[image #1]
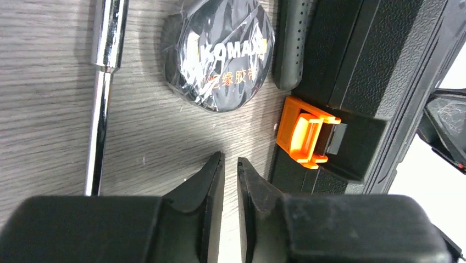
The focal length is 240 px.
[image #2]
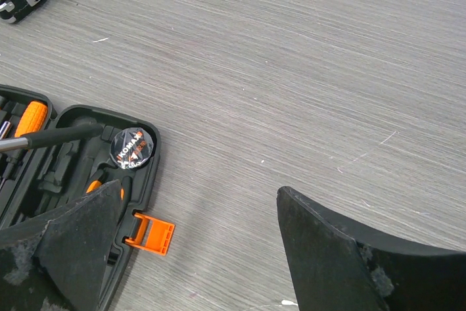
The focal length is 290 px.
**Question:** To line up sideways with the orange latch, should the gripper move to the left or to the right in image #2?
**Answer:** Left

